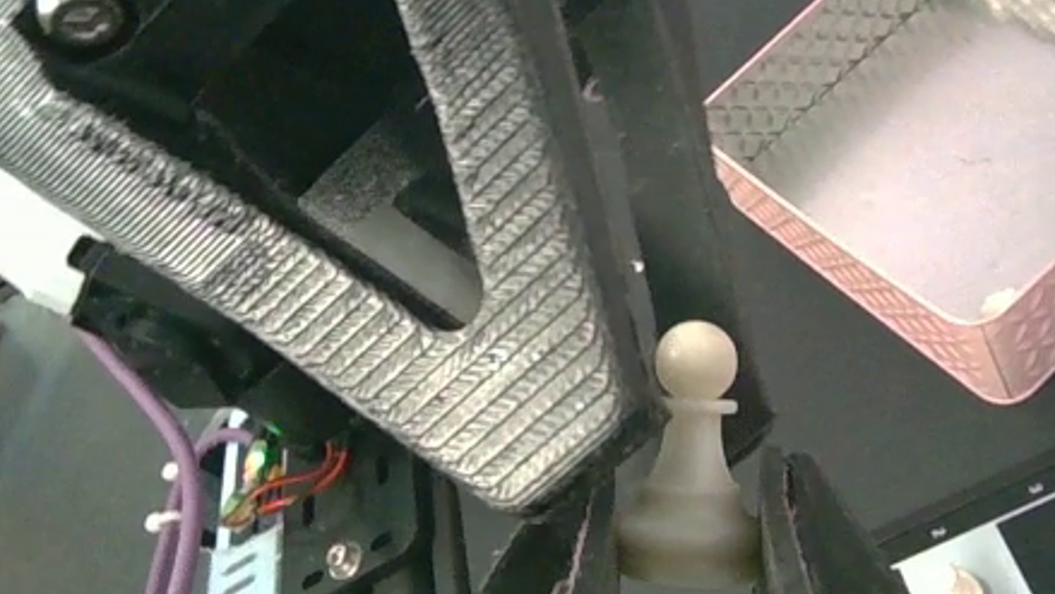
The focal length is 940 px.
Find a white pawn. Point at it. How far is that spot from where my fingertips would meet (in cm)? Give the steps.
Where the fingertips would meet: pixel (685, 508), depth ~ 9.6 cm
White pawn: pixel (686, 527), depth ~ 8.6 cm
Ahead = object depth - fingertip depth = 8.6 - 9.6 = -1.0 cm
Right of the fingertips ~ 0.0 cm
Down from the fingertips ~ -0.2 cm
Straight-line distance = sqrt(ahead**2 + right**2 + down**2) = sqrt((-1.0)**2 + 0.0**2 + (-0.2)**2) = 1.0 cm
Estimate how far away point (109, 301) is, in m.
0.344
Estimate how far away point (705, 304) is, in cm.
11.0
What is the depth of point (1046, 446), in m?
0.298
